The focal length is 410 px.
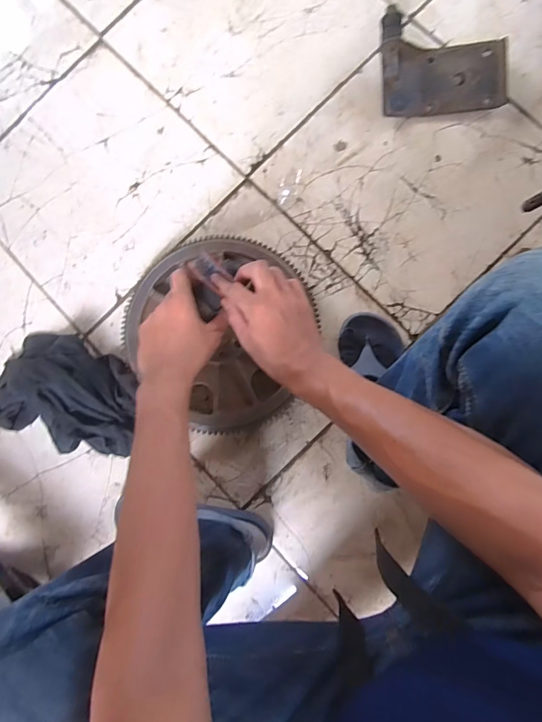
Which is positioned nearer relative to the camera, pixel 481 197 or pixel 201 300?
pixel 201 300

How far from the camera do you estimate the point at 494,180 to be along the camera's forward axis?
0.70 m

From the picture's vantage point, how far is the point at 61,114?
725 mm

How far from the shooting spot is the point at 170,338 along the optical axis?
0.41 meters

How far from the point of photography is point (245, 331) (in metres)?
0.42

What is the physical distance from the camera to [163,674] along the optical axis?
249 mm

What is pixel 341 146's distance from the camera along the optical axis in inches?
27.80

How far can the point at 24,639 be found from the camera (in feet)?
0.90

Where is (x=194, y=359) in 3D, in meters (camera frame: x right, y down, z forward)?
(-0.081, -0.003, 0.419)

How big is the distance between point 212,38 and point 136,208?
34.1 centimetres

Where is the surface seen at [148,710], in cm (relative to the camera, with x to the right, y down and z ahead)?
(-7.0, 19.5, 23.5)

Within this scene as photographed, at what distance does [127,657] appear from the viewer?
0.25m

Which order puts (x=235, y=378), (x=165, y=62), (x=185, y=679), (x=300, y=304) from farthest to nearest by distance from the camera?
1. (x=165, y=62)
2. (x=235, y=378)
3. (x=300, y=304)
4. (x=185, y=679)

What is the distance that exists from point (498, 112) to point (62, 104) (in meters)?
0.78

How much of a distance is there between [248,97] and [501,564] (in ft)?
2.52

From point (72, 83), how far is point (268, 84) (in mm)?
369

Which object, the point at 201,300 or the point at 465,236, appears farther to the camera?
the point at 465,236

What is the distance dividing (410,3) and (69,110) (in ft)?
2.10

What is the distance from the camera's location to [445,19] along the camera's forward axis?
71.2 centimetres

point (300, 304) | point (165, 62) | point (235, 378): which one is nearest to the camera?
point (300, 304)

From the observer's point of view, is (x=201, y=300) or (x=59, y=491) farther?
(x=59, y=491)

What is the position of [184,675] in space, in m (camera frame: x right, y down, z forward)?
(-0.054, 0.191, 0.255)

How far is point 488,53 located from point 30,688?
3.174ft
